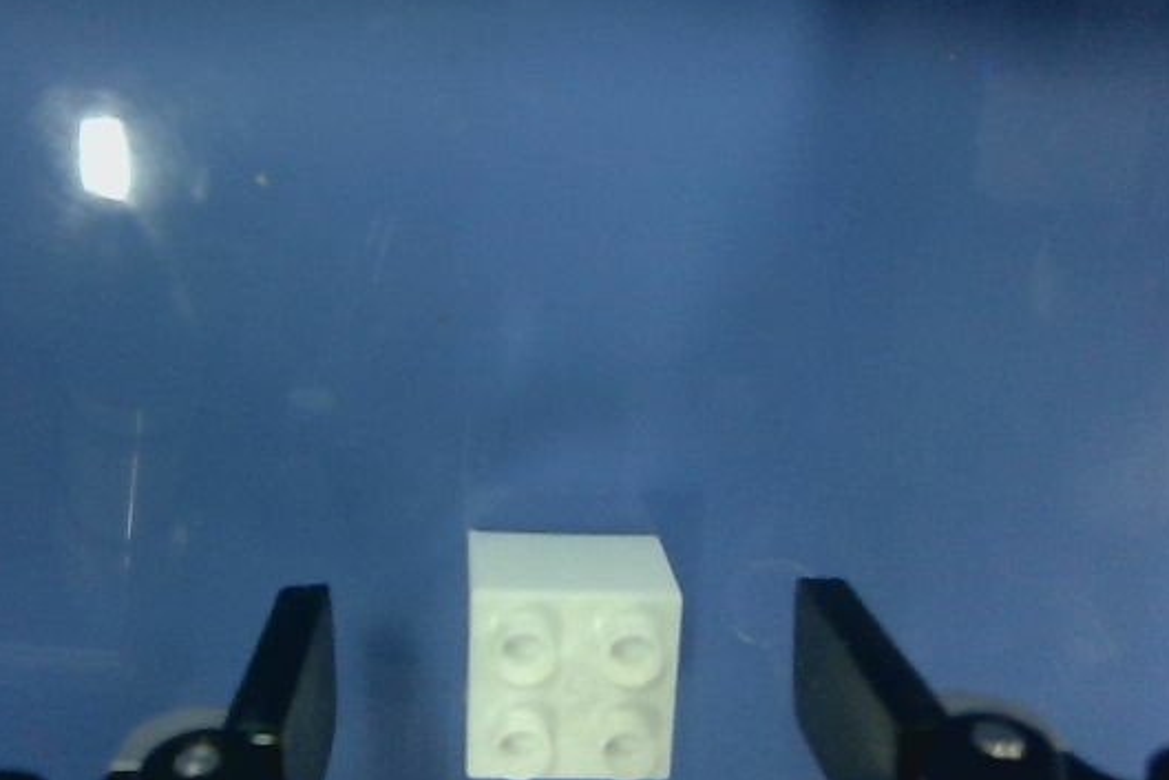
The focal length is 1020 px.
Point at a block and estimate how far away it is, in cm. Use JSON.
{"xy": [573, 615], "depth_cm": 15.5}
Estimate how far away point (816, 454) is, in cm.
17.1
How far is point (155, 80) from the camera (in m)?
0.157
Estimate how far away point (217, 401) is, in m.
0.167
